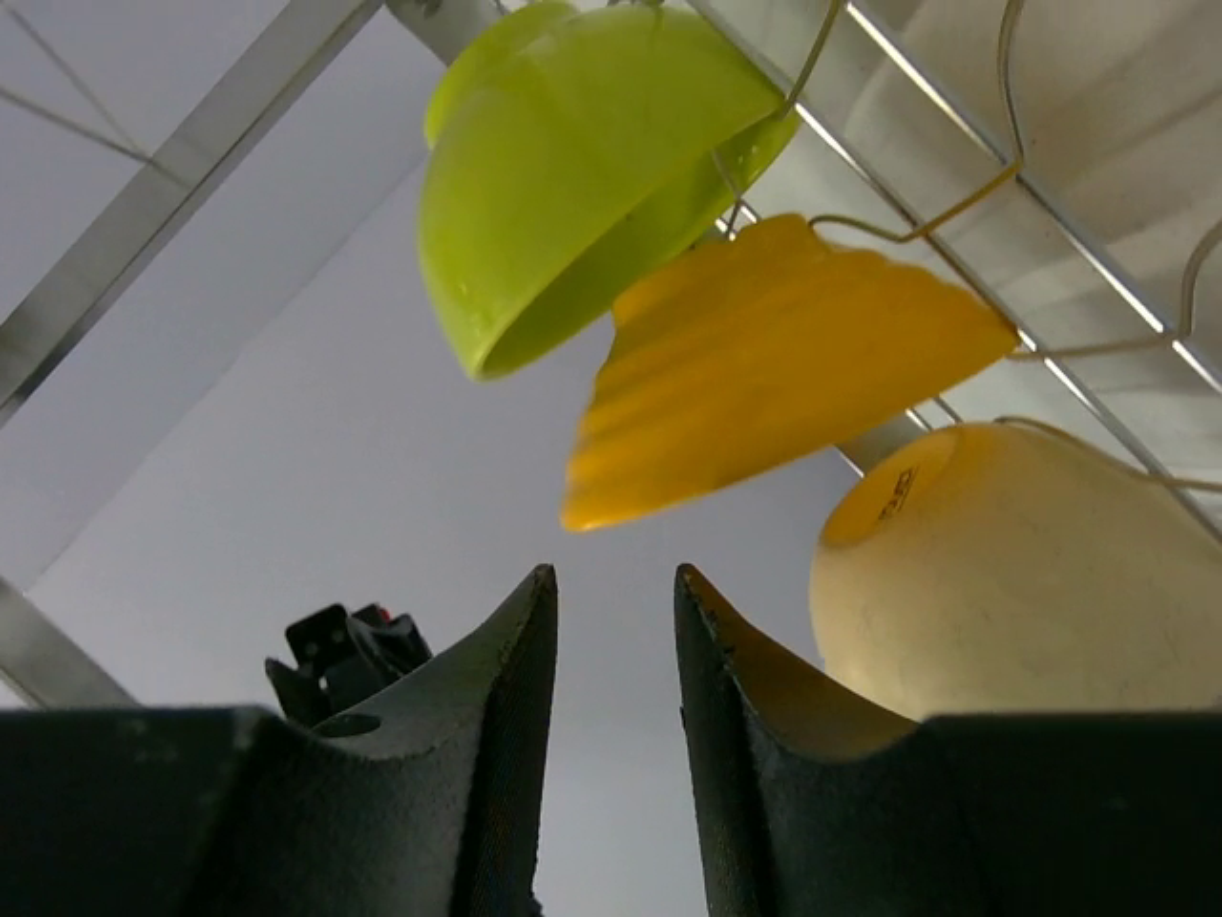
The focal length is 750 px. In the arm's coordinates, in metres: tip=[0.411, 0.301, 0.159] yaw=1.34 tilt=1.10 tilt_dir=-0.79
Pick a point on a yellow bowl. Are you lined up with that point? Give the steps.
Yellow bowl: pixel (764, 363)
Going straight down, the gripper lands at: (1180, 36)
Gap right in the picture ≈ -0.005 m
Gap up in the picture ≈ -0.026 m
Picture right, in the arm's axes = (cos(yaw), sin(yaw)) = (cos(1.34), sin(1.34)) = (0.229, 0.973)
Picture up, in the arm's axes = (-sin(yaw), cos(yaw)) = (-0.973, 0.229)
Move = gap right * picture right + gap up * picture up = -0.005 * (0.229, 0.973) + (-0.026) * (-0.973, 0.229) = (0.024, -0.011) m
New position = tip + move = (0.411, 0.301) + (0.024, -0.011) = (0.435, 0.290) m
Distance to move = sqrt(0.024^2 + (-0.011)^2) = 0.026 m
Lined up (within 0.02 m)? 0.026 >= 0.02, so no
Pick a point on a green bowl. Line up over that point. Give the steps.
Green bowl: pixel (573, 172)
Going straight down, the gripper lands at: (1180, 36)
Gap right in the picture ≈ -0.063 m
Gap up in the picture ≈ -0.021 m
Picture right, in the arm's axes = (cos(yaw), sin(yaw)) = (cos(1.34), sin(1.34)) = (0.229, 0.973)
Picture up, in the arm's axes = (-sin(yaw), cos(yaw)) = (-0.973, 0.229)
Move = gap right * picture right + gap up * picture up = -0.063 * (0.229, 0.973) + (-0.021) * (-0.973, 0.229) = (0.006, -0.066) m
New position = tip + move = (0.411, 0.301) + (0.006, -0.066) = (0.417, 0.235) m
Distance to move = sqrt(0.006^2 + (-0.066)^2) = 0.066 m
Lined up before moving (within 0.02 m)? 0.066 >= 0.02, so no
